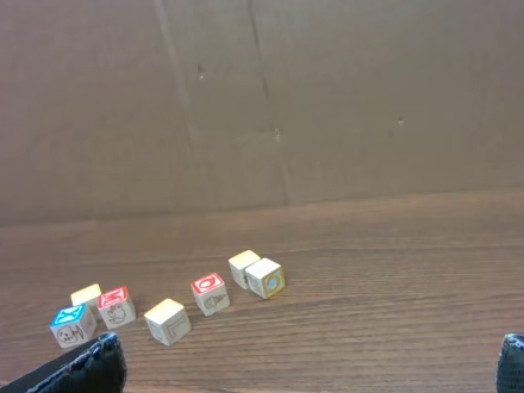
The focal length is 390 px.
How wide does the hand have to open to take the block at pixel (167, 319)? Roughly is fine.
approx. 42 millimeters
